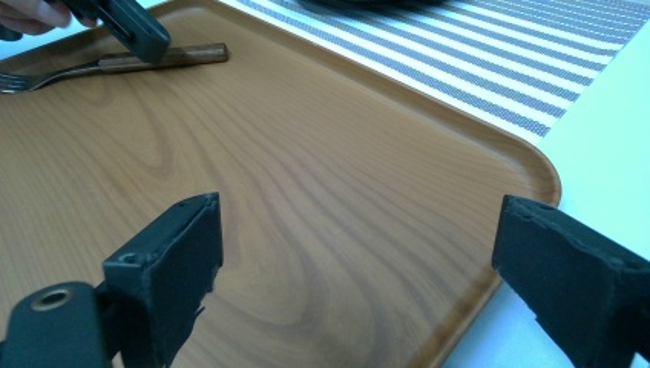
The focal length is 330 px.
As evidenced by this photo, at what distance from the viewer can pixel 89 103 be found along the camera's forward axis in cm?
24.6

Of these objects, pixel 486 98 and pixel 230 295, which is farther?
pixel 486 98

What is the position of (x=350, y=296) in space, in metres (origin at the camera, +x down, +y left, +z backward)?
(0.047, -0.011, -0.138)

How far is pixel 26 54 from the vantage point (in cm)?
28.1

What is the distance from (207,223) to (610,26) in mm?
353

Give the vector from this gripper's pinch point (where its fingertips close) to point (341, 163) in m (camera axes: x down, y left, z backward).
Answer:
(-0.018, -0.001, -0.075)

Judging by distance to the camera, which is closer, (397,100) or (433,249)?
(433,249)

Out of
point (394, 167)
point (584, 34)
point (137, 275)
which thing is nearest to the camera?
point (137, 275)

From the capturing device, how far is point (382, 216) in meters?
0.16

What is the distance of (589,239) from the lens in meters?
0.07

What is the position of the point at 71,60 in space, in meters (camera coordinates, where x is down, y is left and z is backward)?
(-0.108, 0.222, -0.290)

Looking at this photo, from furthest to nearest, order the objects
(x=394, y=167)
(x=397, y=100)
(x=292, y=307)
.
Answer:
(x=397, y=100)
(x=394, y=167)
(x=292, y=307)

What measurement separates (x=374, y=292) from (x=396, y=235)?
0.03 metres

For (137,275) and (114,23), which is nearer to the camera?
(137,275)

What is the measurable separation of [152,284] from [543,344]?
13.7cm

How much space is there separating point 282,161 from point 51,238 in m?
0.12

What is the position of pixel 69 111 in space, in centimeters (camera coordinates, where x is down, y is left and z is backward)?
(-5.3, 18.5, -24.1)

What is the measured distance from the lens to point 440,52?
0.862 ft

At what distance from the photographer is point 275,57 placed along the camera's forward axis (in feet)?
0.88

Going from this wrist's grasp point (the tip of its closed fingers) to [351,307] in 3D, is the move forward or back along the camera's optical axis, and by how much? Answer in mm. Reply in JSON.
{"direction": "forward", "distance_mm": 22}

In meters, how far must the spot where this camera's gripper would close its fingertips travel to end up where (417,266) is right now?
0.05

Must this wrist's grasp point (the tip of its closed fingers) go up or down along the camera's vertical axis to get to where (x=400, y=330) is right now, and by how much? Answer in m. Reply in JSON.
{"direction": "down", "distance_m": 0.050}

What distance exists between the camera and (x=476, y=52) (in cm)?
25.9

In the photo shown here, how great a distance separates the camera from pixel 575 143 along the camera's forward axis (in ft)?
0.62

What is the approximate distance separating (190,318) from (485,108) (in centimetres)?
21.1

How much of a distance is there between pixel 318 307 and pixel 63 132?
0.21 metres

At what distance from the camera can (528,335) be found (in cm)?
12.7
